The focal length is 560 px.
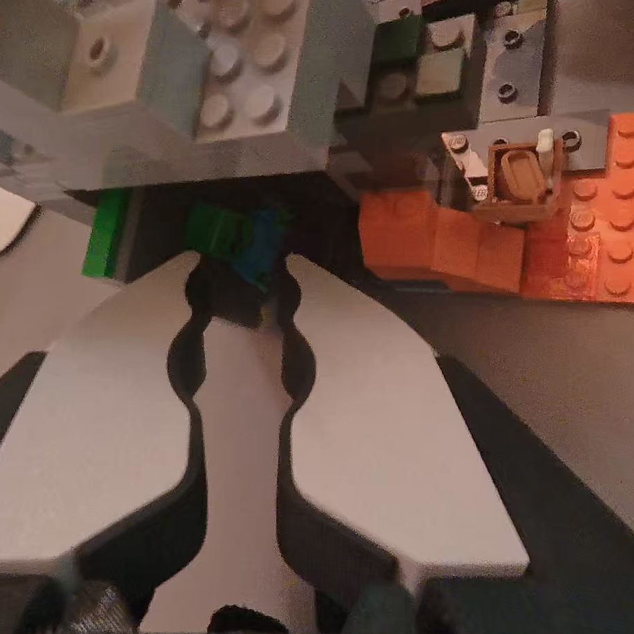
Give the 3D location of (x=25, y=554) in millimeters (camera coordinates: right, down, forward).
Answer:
(-33, 27, 60)

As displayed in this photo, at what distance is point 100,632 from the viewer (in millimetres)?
54

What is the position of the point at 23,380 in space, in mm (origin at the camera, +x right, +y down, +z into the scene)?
(-47, 10, 82)

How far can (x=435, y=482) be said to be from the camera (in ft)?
0.250

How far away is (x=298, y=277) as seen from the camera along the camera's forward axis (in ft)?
0.378

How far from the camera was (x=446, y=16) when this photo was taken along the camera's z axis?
17.0 centimetres

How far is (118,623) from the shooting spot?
0.055 metres

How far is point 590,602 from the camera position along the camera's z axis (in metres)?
0.065

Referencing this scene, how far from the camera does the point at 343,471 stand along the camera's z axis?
0.075m

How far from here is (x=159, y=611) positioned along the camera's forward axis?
7.02 inches

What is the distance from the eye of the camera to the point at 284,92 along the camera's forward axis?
7.8 centimetres
